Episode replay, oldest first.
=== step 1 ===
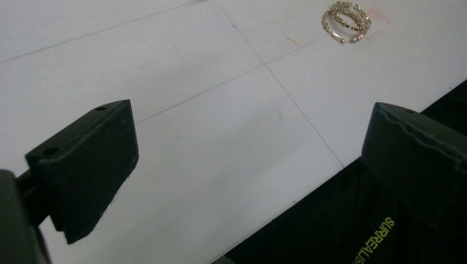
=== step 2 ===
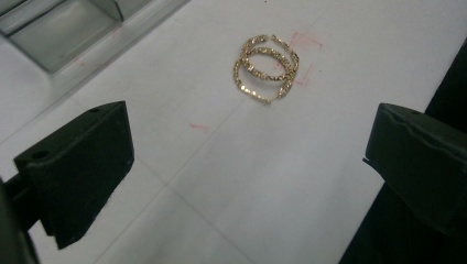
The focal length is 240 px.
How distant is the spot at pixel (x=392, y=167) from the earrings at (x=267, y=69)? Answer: ~12.3 cm
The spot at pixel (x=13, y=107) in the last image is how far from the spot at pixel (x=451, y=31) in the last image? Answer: ~34.8 cm
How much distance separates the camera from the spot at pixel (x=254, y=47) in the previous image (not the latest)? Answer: ~21.5 cm
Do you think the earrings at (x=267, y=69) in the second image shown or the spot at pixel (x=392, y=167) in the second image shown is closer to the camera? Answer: The spot at pixel (x=392, y=167) in the second image shown
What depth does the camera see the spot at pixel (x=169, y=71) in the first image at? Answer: ~19.3 cm
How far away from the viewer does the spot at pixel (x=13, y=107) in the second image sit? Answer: ~15.3 cm
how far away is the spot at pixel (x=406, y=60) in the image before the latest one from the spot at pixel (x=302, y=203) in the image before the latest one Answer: ~18.7 cm
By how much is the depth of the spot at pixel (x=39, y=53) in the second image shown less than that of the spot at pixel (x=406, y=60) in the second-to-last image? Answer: 7.0 cm
